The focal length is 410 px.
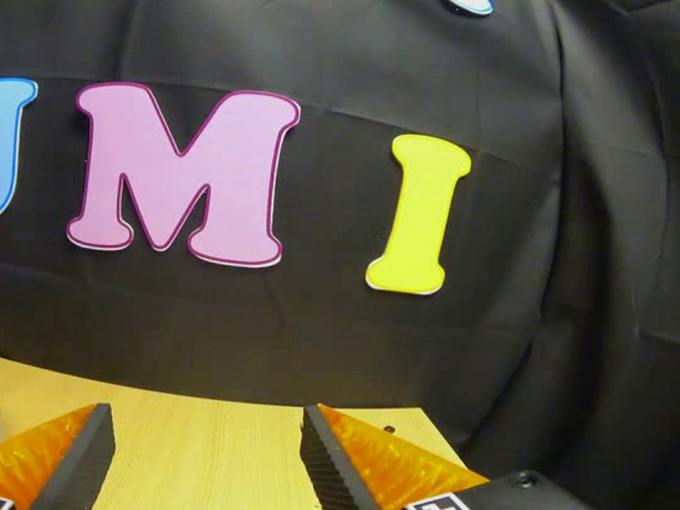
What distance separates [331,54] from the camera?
0.617 meters

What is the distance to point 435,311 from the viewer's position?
2.570ft

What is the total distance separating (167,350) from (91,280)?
207 mm

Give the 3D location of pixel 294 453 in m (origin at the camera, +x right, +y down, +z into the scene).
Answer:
(-0.052, 0.385, 0.607)

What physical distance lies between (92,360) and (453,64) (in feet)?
3.230

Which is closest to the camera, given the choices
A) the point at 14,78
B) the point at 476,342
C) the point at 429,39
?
the point at 14,78

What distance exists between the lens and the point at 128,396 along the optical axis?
646 millimetres

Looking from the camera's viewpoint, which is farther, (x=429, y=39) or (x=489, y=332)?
(x=489, y=332)

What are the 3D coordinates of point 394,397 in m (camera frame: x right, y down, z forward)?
(0.140, 0.345, 0.823)

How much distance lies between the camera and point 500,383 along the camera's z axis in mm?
903

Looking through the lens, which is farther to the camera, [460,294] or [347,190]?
[460,294]

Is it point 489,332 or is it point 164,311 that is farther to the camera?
point 489,332

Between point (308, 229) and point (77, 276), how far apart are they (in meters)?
0.420

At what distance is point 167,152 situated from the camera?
563mm

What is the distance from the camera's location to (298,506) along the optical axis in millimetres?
470

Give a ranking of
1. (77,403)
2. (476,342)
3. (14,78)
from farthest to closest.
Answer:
(476,342) > (77,403) > (14,78)

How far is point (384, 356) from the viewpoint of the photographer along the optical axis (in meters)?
0.781

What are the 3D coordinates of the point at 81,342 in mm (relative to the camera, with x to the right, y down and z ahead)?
(-481, 199, 622)

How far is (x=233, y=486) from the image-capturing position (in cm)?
48.1

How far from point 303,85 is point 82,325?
2.093 ft

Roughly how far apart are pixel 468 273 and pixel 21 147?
88.2cm

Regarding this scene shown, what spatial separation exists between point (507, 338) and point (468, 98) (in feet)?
1.926

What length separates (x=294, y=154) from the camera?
62.3 cm
